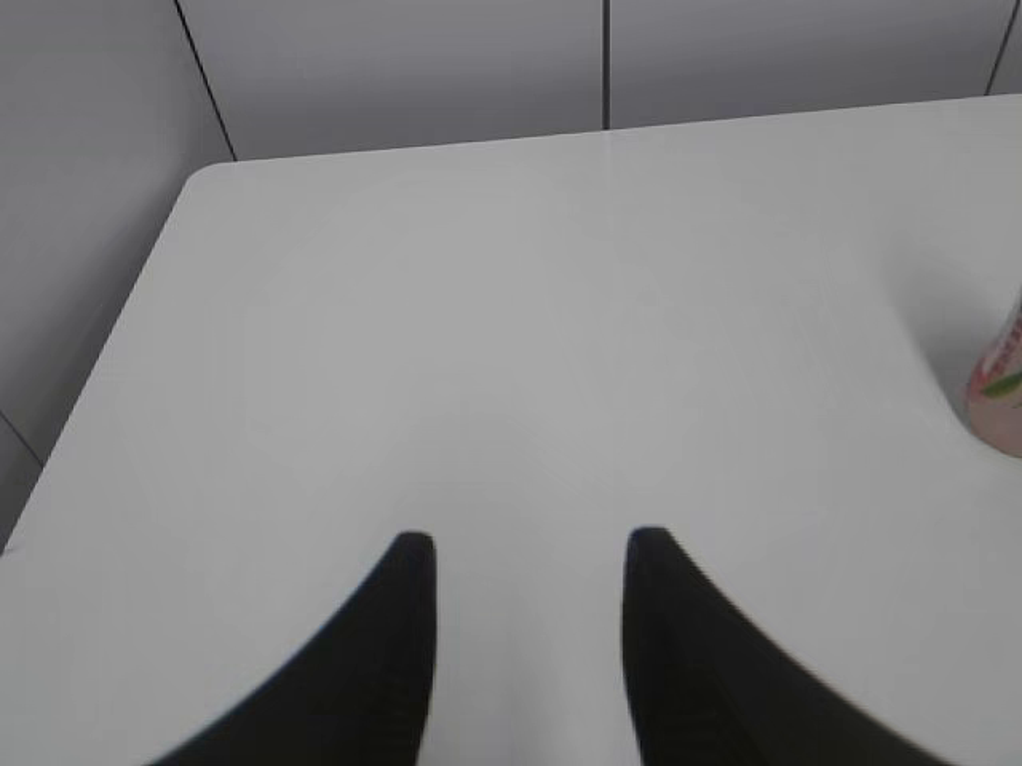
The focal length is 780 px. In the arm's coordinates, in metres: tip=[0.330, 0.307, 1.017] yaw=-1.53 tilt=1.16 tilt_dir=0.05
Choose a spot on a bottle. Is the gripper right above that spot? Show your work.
Bottle: at (998, 401)
Going straight down, the gripper lands: below the image
Offset right in the image: about 0.259 m
Offset up in the image: about 0.235 m
Image right, in the arm's axes = (cos(yaw), sin(yaw)) = (cos(-1.53), sin(-1.53)) = (0.041, -0.999)
Image up, in the arm's axes = (-sin(yaw), cos(yaw)) = (0.999, 0.041)
Move = offset right * image right + offset up * image up = 0.259 * (0.041, -0.999) + 0.235 * (0.999, 0.041) = (0.245, -0.249) m
New position = tip + move = (0.330, 0.307) + (0.245, -0.249) = (0.575, 0.058) m
Length of the move = sqrt(0.245^2 + (-0.249)^2) = 0.349 m
Lined up (within 0.02 m)? 0.349 >= 0.02, so no
